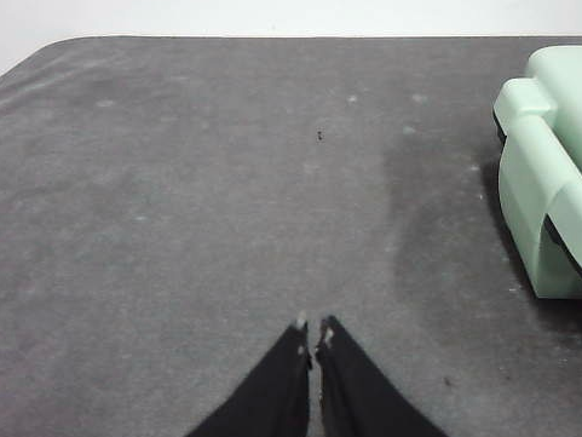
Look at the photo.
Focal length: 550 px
- If you measured from the camera, would point (557, 39) or point (274, 85) be closer?
- Point (274, 85).
- If you measured from the camera, would point (571, 418) or point (436, 142) be closer?
- Point (571, 418).
- If you measured from the camera, would point (419, 42) or point (426, 316) be closer?
- Point (426, 316).
